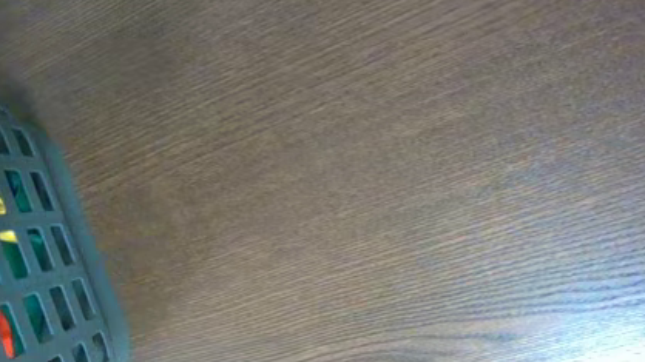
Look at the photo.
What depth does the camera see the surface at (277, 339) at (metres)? Somewhere near 0.325m.
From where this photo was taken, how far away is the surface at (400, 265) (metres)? I'd estimate 0.313m.
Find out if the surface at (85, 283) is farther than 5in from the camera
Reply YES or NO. YES
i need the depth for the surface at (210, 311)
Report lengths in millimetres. That's 332mm.
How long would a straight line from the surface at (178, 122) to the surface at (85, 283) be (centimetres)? About 12.2cm.
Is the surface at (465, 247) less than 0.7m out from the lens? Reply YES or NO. YES
